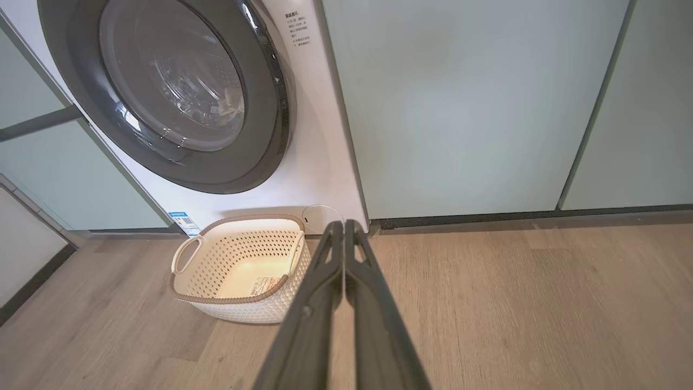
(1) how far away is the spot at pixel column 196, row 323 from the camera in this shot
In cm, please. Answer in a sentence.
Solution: That's 64.7 cm.
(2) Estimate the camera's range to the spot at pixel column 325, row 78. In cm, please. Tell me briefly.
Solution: Somewhere near 45.5 cm.
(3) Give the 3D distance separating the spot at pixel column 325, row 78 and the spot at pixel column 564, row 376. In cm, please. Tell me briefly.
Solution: About 63.4 cm.
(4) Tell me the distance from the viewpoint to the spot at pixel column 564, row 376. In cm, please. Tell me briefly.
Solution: Around 41.4 cm.
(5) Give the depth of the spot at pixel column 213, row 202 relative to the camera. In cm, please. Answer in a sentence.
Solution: The camera is 72.3 cm from the spot at pixel column 213, row 202.
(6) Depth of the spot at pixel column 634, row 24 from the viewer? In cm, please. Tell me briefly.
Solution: Around 33.8 cm.
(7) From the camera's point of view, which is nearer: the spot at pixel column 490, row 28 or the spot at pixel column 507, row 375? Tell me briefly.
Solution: Looks like the spot at pixel column 490, row 28.
